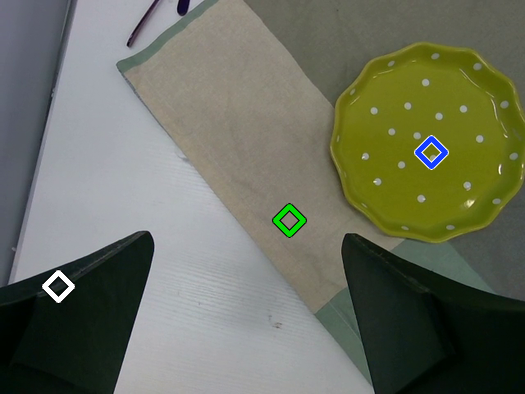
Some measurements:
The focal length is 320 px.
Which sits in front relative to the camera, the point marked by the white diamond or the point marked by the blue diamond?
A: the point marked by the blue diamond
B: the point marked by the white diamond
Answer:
B: the point marked by the white diamond
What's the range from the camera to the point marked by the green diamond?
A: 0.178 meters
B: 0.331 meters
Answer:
B: 0.331 meters
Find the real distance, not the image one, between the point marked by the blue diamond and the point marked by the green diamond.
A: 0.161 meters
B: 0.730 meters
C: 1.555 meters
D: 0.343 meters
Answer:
A: 0.161 meters
